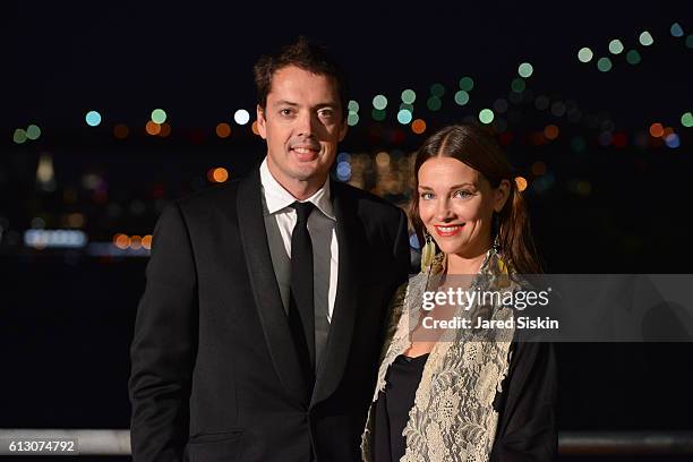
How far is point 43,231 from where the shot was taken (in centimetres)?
7344

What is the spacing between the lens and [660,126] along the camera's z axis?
171ft

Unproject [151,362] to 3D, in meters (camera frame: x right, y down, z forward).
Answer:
(-0.52, 0.35, 2.82)

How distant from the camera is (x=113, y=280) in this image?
47344 millimetres

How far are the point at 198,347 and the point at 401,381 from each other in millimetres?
556

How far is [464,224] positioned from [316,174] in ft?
1.38

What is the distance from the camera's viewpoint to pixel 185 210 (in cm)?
291

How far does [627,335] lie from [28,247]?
181 feet

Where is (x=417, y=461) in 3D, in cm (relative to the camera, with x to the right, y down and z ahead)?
(18, 58, 269)

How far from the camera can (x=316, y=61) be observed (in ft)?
9.36

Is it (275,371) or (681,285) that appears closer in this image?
(275,371)

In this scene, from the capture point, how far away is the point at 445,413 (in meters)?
2.67

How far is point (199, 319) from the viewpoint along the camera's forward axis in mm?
2869

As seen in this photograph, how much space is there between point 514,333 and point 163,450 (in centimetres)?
99

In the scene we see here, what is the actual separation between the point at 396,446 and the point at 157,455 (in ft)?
2.11

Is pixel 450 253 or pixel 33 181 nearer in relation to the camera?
pixel 450 253

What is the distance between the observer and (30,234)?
7300cm

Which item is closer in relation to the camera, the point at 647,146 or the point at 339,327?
the point at 339,327

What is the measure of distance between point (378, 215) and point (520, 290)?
516 millimetres

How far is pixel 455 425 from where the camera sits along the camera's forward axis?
268 centimetres

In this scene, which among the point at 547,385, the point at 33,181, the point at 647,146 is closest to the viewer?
the point at 547,385

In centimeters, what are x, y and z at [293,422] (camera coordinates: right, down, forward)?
(-14, 50, 277)

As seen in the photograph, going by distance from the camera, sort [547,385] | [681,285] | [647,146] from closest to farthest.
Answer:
1. [547,385]
2. [681,285]
3. [647,146]
